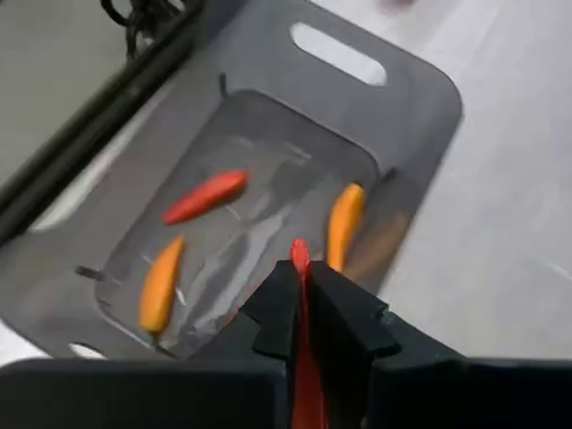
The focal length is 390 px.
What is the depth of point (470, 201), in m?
0.25
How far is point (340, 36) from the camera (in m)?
0.20
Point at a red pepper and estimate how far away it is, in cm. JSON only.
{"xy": [224, 185], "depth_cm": 23.4}
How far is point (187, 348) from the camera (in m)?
0.21
